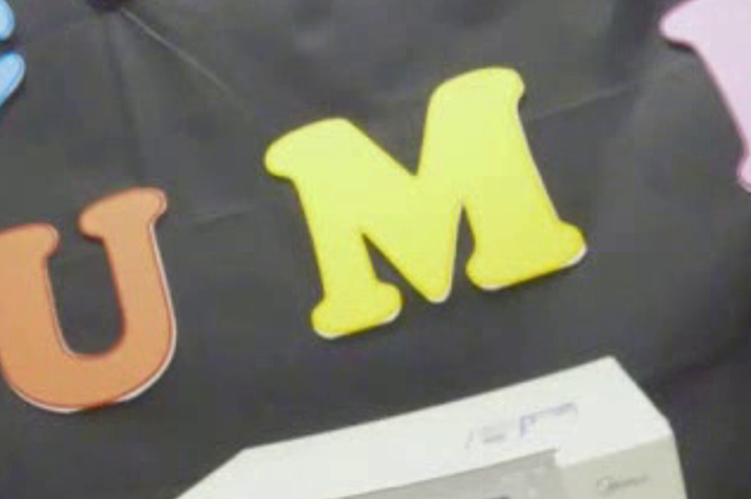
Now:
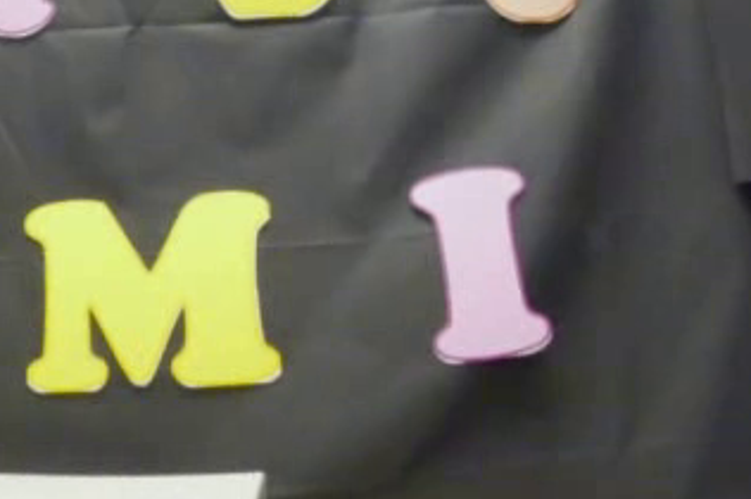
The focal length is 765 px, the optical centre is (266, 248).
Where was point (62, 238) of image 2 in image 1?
[310, 167]
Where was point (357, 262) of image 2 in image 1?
[630, 111]
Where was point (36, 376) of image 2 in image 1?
[324, 321]
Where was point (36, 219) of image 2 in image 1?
[276, 155]
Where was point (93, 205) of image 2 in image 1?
[333, 124]
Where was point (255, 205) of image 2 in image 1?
[505, 79]
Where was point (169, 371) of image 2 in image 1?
[467, 277]
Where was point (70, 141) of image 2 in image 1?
[286, 66]
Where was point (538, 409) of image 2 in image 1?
out of view
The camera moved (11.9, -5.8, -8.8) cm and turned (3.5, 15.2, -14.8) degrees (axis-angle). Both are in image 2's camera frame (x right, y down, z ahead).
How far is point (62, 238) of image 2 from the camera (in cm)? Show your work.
Same point in image 1: (310, 167)
Lens distortion: too large to triangulate
Depth ≈ 105.4 cm
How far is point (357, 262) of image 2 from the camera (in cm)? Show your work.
Same point in image 1: (630, 111)
Lens distortion: too large to triangulate
Depth ≈ 103.7 cm
